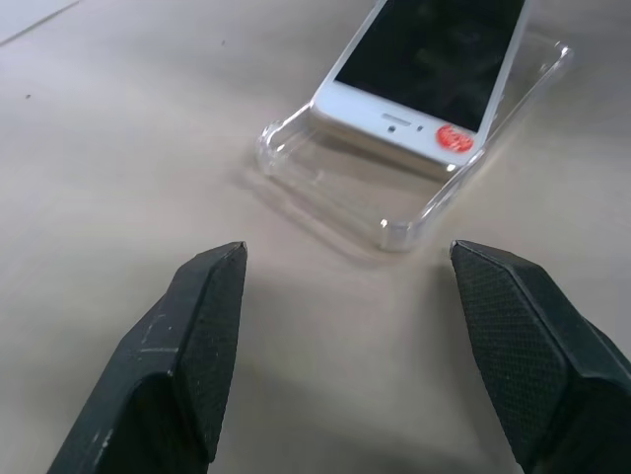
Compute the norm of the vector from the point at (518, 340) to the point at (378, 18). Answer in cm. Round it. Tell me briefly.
Just about 12 cm.
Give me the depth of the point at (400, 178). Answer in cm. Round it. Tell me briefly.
Somewhere near 12 cm.
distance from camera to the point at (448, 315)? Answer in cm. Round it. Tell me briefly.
9 cm, roughly.
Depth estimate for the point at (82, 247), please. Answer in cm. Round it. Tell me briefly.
Estimated at 11 cm.
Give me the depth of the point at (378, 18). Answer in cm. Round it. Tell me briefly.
It's roughly 14 cm from the lens.
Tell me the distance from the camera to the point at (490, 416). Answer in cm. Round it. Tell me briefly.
8 cm.
